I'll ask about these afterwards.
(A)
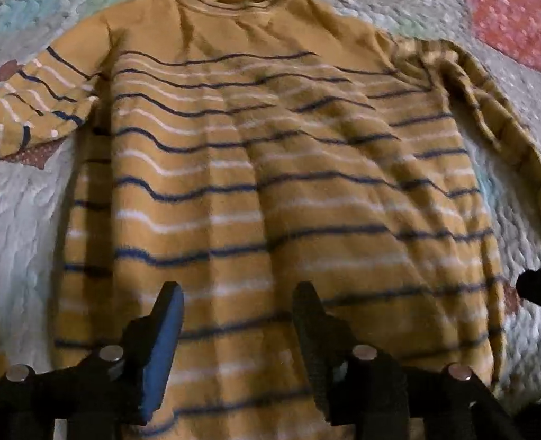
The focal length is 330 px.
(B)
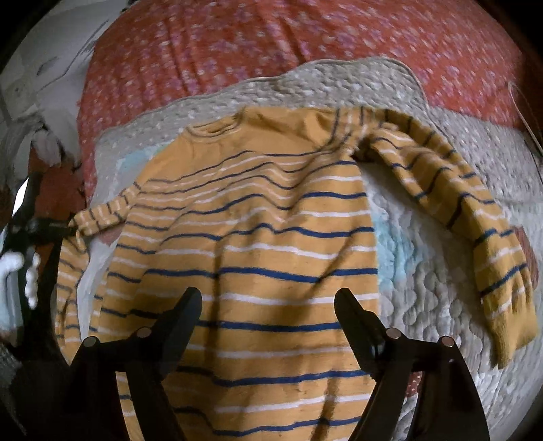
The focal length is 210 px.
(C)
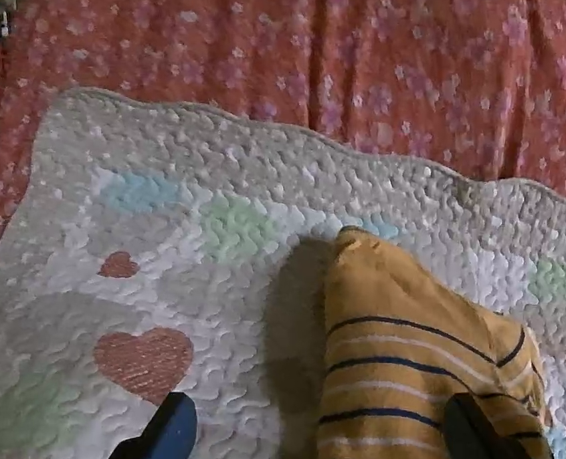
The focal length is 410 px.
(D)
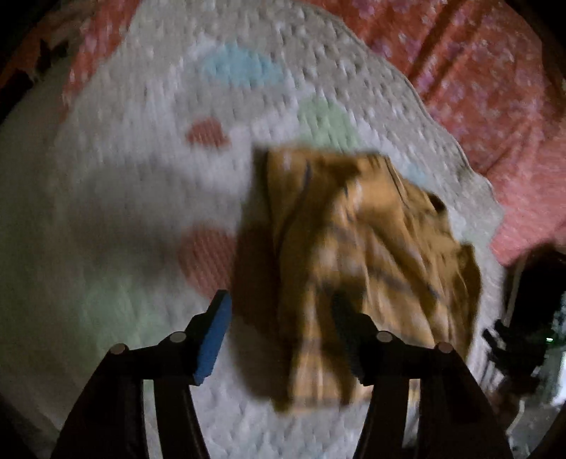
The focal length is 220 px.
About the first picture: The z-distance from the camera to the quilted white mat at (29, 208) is 17.4 centimeters.
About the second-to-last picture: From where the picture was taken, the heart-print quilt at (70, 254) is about 44.6 centimeters away.
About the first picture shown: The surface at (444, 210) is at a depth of 22.6 centimeters.
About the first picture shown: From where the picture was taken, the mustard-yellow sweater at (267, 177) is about 19.9 centimeters away.
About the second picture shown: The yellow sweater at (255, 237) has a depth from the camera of 18.2 centimeters.
